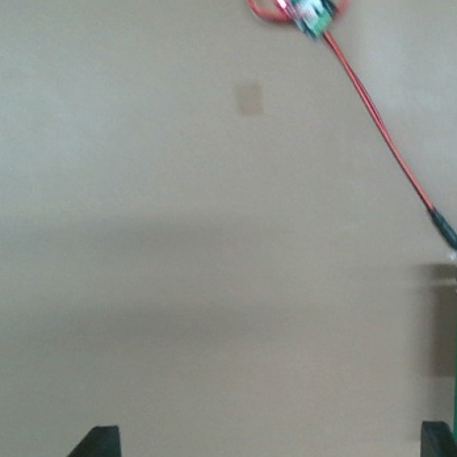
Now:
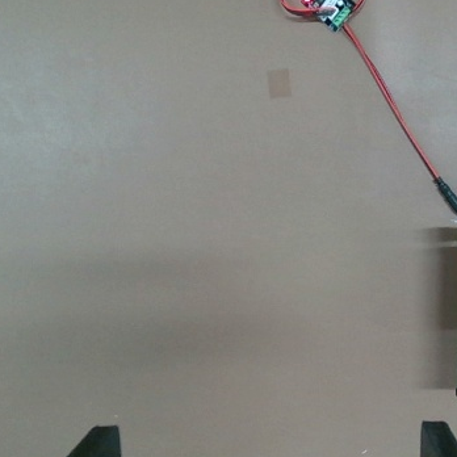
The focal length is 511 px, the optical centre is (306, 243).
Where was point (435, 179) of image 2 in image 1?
[428, 209]
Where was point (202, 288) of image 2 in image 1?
[165, 330]
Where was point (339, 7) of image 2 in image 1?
[318, 11]
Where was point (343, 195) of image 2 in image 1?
[323, 226]
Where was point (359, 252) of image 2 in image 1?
[341, 291]
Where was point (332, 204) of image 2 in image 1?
[311, 236]
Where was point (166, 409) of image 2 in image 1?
out of view
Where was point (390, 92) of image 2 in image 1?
[377, 110]
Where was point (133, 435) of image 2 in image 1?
out of view
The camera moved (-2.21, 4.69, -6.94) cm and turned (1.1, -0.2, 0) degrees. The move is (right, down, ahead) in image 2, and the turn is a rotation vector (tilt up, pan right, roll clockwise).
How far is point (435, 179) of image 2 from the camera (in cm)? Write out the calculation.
Same point in image 1: (428, 209)
Lens distortion: small
With the camera's turn undone = (428, 209) rotated by (-1.1, 0.2, 0) degrees = (430, 219)
Parallax in y = 219 - 179 = 40 px
Pixels from centre = 219 - 243 = -24 px
Depth = (focal length · move down - pixels from centre · move ahead) / parallax = (511 · 4.69 - (-24) · (-6.94)) / 40 = (2396.59 - 166.56) / 40 = 2230.03 / 40 = 55.8 cm
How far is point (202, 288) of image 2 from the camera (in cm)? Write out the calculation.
Same point in image 1: (165, 330)
Lens distortion: small
With the camera's turn undone = (165, 330) rotated by (-1.1, 0.2, 0) degrees = (166, 340)
Parallax in y = 340 - 288 = 52 px
Pixels from centre = 340 - 243 = 97 px
Depth = (focal length · move down - pixels from centre · move ahead) / parallax = (511 · 4.69 - 97 · (-6.94)) / 52 = (2396.59 - (-673.18)) / 52 = 3069.77 / 52 = 59.0 cm
